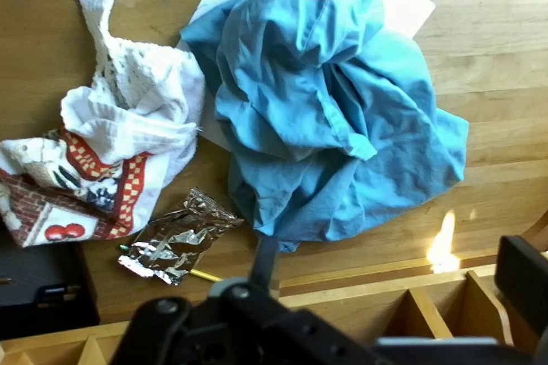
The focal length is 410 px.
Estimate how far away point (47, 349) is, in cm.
40.9
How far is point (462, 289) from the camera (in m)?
0.48
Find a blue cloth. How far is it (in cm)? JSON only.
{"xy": [347, 144], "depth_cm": 39.8}
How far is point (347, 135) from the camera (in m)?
0.39
